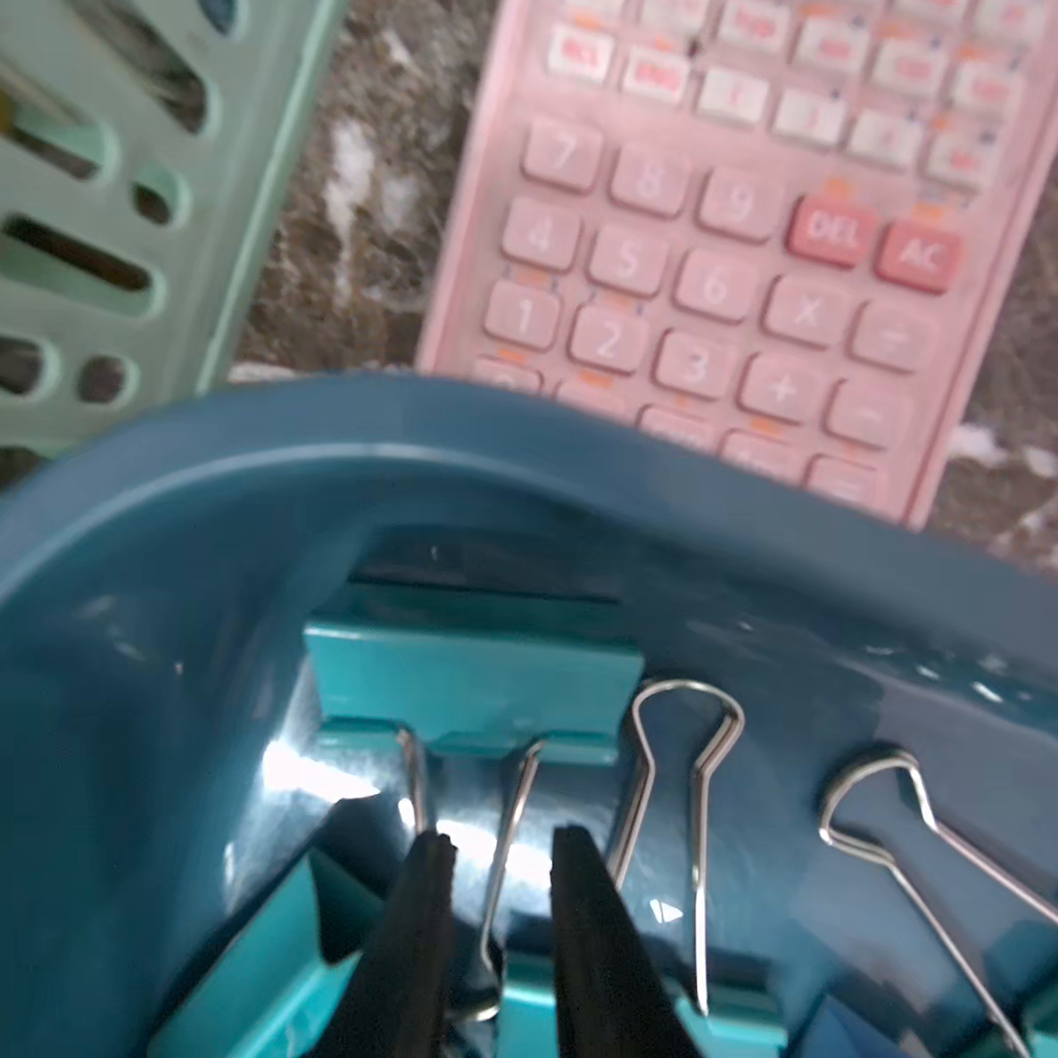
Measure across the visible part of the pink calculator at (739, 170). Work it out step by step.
Actual size ≈ 7.9 cm
Endpoints: (481, 88), (1016, 258)
Apparent size = √((1016 - 481)² + (258 - 88)²) = 561 px
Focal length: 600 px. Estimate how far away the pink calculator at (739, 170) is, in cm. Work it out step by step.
Depth = focal length · actual size / apparent size = 600 · 7.9 / 561 = 8.4 cm
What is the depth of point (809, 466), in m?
0.089
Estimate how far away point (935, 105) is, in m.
0.082
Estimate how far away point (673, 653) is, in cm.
10.7
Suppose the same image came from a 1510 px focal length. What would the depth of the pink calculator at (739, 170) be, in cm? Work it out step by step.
Depth = focal length · actual size / apparent size = 1510 · 7.9 / 561 = 21.3 cm
